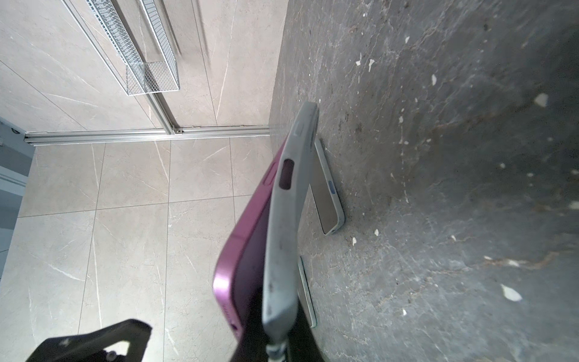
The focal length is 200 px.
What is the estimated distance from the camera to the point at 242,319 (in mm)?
70

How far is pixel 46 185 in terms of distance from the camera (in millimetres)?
759

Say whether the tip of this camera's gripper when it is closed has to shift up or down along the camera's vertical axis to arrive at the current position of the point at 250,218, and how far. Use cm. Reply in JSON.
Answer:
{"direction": "up", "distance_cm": 3.7}

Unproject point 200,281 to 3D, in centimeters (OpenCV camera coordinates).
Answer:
(-27.3, 33.2, 72.1)

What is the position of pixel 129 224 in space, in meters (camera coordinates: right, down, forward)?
(-0.547, 0.149, 0.751)

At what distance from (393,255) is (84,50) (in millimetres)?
805

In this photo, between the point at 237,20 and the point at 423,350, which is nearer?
the point at 423,350

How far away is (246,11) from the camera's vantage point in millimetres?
503

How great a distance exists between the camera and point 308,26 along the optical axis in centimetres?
36.7

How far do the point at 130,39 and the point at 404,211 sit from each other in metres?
0.68

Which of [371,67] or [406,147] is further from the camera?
[371,67]

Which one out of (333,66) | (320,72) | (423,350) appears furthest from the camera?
(320,72)

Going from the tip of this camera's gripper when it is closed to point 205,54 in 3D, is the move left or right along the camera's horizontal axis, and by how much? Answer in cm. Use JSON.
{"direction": "left", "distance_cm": 20.8}

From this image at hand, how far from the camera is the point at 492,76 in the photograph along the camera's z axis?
0.11 m

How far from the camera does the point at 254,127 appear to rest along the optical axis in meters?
0.93

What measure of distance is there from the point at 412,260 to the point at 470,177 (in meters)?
0.08

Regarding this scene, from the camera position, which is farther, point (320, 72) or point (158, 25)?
point (158, 25)

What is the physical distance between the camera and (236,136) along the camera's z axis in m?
0.93

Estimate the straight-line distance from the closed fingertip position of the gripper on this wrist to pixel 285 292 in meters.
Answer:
0.04

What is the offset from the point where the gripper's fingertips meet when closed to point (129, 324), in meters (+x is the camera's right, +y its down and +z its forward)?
(-0.088, 0.031, 0.028)

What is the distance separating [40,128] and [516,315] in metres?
1.24

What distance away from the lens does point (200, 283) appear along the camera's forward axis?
2.362ft

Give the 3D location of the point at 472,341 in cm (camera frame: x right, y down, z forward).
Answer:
(13.1, 10.0, 13.5)

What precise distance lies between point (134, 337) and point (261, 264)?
11.6 cm

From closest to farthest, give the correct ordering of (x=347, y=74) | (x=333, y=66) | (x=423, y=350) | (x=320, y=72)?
1. (x=423, y=350)
2. (x=347, y=74)
3. (x=333, y=66)
4. (x=320, y=72)

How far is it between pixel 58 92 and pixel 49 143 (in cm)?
29.4

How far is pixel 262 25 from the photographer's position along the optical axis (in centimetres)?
53.7
